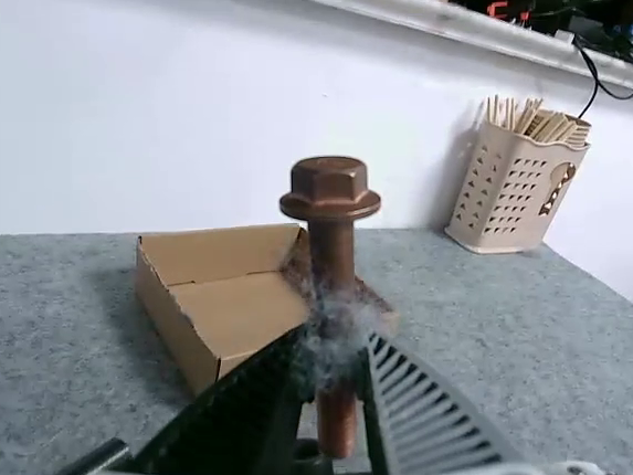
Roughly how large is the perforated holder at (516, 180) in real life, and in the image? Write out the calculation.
Real span ≈ 16.1 cm
Edge pixels: (495, 252), (533, 140)
Span in the image = √((533 − 495)² + (252 − 140)²) = 118 px
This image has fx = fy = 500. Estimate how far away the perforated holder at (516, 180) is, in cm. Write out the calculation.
Distance = focal length × real span / span in the image = 500 × 16.1 / 118 = 68.2 cm
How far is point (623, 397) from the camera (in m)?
0.459
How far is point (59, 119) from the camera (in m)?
0.412
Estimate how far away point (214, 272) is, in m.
0.445
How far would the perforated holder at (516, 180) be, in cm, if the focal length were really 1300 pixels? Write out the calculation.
Distance = focal length × real span / span in the image = 1300 × 16.1 / 118 = 177.4 cm
